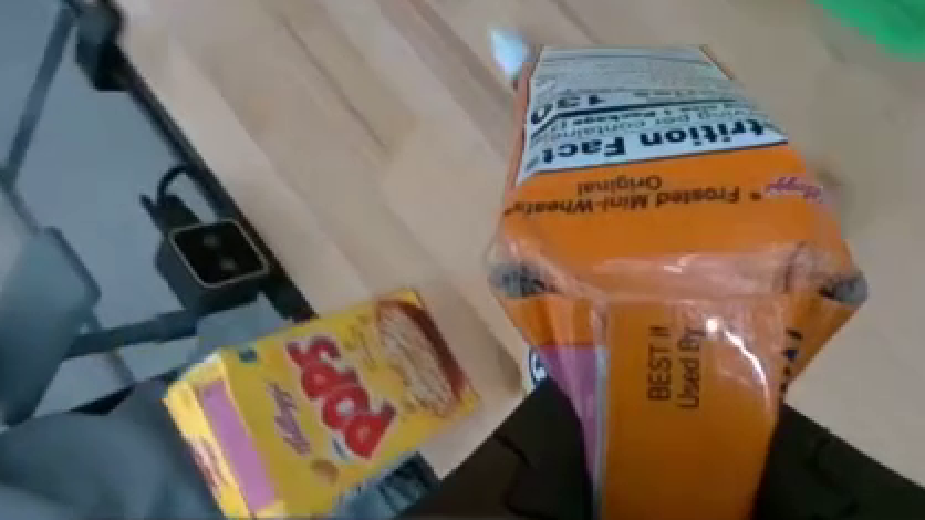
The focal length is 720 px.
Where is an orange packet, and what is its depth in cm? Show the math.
Pixel: (678, 279)
Endpoints: (551, 368), (857, 271)
Size in the image = √((857 − 551)² + (368 − 271)²) = 321 px
Real size ≈ 3.1 cm
Distance = focal length × real size / size in the image = 720 × 3.1 / 321 = 7.0 cm
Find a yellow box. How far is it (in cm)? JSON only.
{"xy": [304, 410], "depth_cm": 29.3}
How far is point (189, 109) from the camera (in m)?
0.443
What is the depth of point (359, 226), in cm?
39.0
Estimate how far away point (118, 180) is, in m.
1.928
